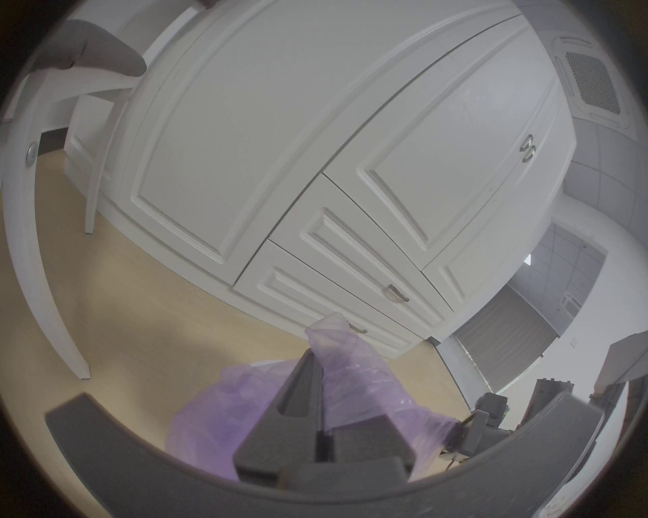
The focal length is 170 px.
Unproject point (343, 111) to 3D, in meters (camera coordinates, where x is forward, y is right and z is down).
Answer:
(0.267, 0.037, -0.278)

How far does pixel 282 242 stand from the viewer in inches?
15.33

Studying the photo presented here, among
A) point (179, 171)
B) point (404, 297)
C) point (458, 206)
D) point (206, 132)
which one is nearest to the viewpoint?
point (206, 132)

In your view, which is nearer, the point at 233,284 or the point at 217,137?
the point at 217,137

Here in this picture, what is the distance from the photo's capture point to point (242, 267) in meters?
0.41

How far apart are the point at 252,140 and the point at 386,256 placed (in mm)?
403

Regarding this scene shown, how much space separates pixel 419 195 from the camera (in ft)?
1.21

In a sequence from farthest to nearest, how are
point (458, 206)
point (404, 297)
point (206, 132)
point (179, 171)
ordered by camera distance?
point (404, 297)
point (458, 206)
point (179, 171)
point (206, 132)

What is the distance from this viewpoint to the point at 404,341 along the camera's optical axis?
0.68 m

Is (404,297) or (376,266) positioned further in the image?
(404,297)

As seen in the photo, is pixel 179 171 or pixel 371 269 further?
pixel 371 269

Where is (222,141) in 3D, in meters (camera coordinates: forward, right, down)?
(0.268, -0.193, -0.226)

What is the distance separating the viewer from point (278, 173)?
0.32 meters

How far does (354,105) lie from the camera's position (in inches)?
10.30

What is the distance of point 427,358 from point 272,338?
5.280 feet

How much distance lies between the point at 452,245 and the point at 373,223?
286 millimetres

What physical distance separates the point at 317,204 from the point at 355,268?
0.629ft

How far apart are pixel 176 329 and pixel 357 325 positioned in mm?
529

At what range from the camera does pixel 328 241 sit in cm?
40.0

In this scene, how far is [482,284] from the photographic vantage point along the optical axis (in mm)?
575

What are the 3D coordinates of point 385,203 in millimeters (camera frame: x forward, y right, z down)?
(369, 137, -126)

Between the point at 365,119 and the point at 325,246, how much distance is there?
28.4 cm

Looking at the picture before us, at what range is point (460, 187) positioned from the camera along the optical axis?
365mm
